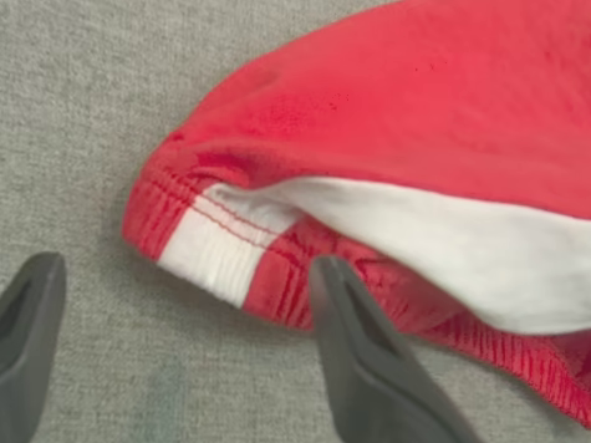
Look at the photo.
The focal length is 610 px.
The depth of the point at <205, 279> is 4.8in.
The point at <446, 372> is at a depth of 7.5in.
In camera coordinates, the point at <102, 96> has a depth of 5.6in.
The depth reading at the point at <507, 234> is 5.6in.
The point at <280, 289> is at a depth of 5.1in.
